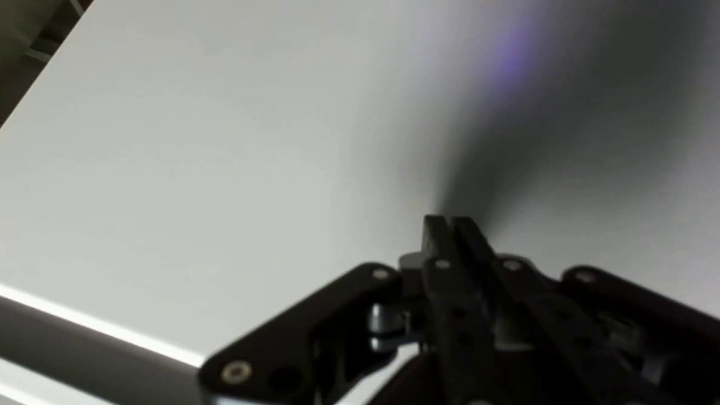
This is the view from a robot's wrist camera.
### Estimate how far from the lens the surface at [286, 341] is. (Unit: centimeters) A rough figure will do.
9 centimeters or so.

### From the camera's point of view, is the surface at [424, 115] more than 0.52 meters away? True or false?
false

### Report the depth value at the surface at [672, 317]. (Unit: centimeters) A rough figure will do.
About 10 centimeters from the camera.

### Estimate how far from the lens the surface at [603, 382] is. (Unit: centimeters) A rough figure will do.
That's 7 centimeters.

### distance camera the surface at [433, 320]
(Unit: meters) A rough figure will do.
It's 0.10 meters away.

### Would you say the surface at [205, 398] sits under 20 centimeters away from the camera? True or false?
true

